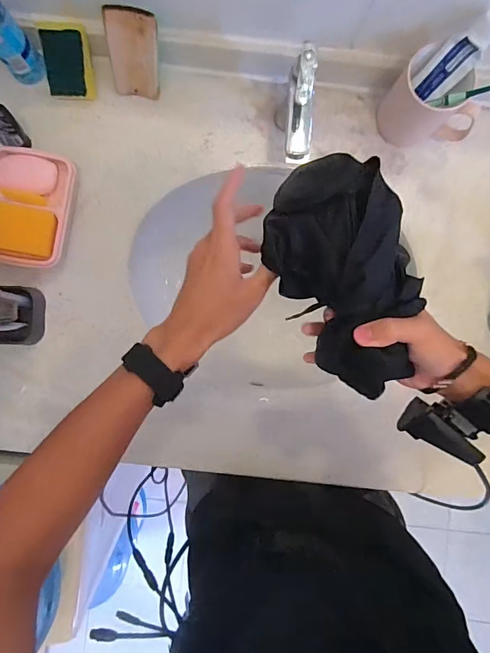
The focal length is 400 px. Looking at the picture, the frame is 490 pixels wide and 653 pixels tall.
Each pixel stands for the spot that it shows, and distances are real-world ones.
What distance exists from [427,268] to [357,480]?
0.319m

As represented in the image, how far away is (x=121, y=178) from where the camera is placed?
577 mm

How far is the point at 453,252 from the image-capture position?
0.601 m

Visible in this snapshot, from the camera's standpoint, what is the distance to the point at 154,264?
585 millimetres

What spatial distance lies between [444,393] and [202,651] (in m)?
0.317

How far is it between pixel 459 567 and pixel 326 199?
164.5cm

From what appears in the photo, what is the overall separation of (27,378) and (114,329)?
14.3 centimetres

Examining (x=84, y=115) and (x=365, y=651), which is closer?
(x=365, y=651)

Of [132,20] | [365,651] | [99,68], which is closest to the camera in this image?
[365,651]

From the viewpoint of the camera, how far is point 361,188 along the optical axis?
31.5 centimetres

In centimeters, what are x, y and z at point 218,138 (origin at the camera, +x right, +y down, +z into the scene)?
(-3.9, -27.1, 58.1)

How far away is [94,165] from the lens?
0.573m

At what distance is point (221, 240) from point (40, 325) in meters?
0.351

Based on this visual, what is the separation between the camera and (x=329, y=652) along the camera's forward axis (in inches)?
13.33

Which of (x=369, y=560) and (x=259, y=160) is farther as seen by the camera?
(x=259, y=160)

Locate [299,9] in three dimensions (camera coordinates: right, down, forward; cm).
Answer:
(7.7, -45.8, 59.0)

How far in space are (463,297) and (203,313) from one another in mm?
436

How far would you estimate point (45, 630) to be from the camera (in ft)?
1.565

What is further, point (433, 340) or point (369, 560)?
point (369, 560)

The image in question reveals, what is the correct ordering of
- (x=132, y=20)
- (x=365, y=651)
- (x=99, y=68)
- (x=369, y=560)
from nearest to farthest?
(x=365, y=651) → (x=369, y=560) → (x=132, y=20) → (x=99, y=68)

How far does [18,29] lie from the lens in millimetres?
497

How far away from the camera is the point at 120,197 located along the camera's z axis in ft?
1.896

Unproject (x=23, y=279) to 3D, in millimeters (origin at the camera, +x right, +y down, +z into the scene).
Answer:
(-315, -67, 556)
